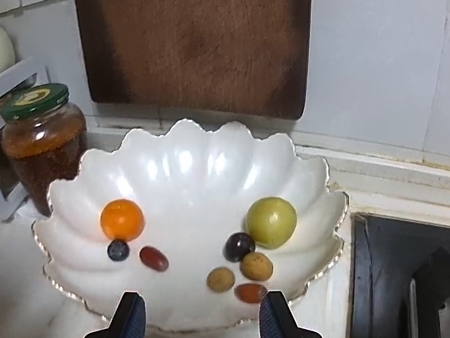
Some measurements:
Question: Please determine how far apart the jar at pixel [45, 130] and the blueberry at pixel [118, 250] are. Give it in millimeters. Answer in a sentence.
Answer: In the real scene, the jar at pixel [45, 130] and the blueberry at pixel [118, 250] are separated by 149 millimetres, point to point.

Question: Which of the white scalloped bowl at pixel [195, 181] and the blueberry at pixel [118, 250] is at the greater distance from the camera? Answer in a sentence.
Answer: Comparing the white scalloped bowl at pixel [195, 181] with the blueberry at pixel [118, 250], the object at greater depth is the white scalloped bowl.

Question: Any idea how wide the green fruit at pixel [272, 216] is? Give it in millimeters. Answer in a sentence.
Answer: Side to side, the width of the green fruit at pixel [272, 216] is about 45 millimetres.

